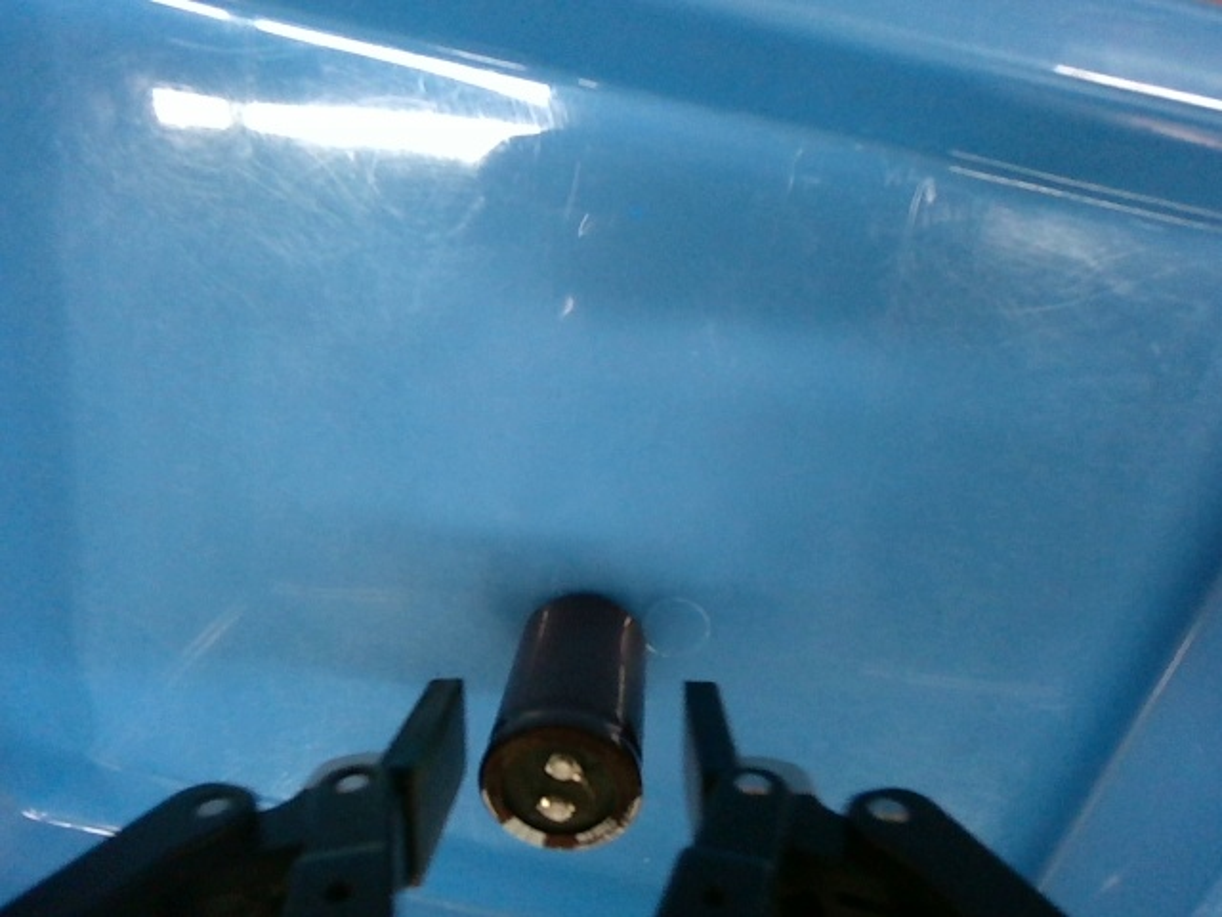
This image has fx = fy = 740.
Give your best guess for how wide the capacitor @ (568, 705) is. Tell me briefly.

Probably around 1.1 inches.

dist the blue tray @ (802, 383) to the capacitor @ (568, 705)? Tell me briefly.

Approximately 3.1 inches.

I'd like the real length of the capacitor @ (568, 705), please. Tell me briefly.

Somewhere around 2.0 inches.

